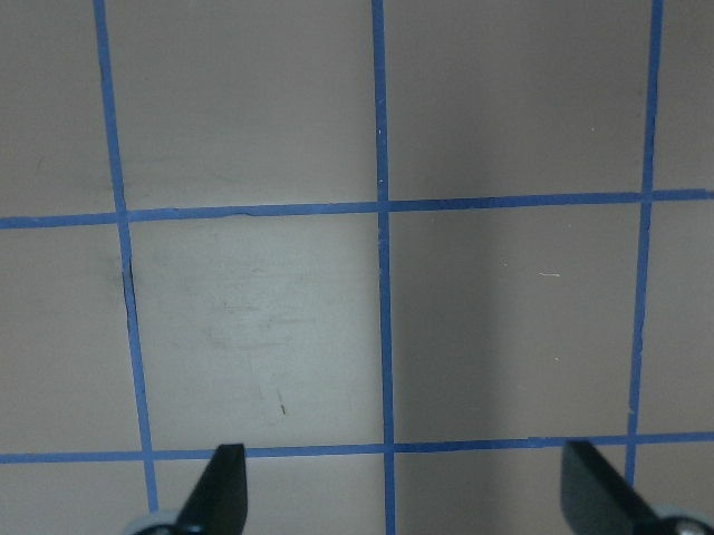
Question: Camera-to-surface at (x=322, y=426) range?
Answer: 50.8 cm.

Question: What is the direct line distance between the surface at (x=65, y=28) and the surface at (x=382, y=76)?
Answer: 27.9 cm.

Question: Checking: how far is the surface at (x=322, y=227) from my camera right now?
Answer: 47.6 cm.

